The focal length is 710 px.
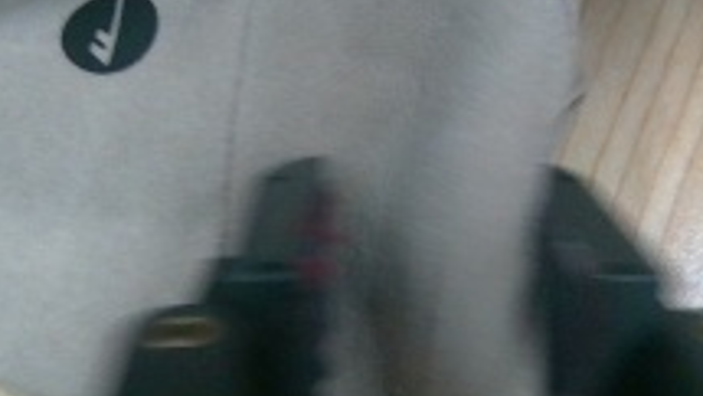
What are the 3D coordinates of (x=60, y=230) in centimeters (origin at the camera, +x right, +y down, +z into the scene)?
(-4.6, 0.5, 11.1)

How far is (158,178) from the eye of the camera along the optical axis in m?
0.109

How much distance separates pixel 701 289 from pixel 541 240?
3.8 centimetres

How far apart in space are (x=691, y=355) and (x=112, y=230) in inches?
3.20

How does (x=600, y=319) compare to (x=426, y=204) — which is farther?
(x=426, y=204)

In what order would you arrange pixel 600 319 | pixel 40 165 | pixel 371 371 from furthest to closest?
pixel 40 165 → pixel 371 371 → pixel 600 319

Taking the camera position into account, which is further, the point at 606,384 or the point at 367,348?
the point at 367,348

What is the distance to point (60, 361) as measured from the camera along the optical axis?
0.340ft

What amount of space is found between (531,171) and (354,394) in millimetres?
37

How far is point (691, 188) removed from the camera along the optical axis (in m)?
0.111

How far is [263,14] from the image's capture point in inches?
4.36

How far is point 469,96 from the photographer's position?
0.320 ft

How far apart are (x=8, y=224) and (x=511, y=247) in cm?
7.9

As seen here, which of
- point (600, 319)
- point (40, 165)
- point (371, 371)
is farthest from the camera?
point (40, 165)

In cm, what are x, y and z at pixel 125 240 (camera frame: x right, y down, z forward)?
(-3.4, 0.6, 10.8)

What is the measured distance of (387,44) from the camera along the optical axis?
0.104 meters

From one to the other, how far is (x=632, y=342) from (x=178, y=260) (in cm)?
6.4

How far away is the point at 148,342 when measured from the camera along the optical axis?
6.8 cm

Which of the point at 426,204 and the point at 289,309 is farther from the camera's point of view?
the point at 426,204

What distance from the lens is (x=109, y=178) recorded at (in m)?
0.111

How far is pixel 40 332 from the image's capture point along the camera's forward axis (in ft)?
0.349

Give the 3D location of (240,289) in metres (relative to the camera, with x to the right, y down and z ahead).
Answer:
(-0.012, 0.010, 0.075)

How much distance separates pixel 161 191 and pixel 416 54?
0.044 meters
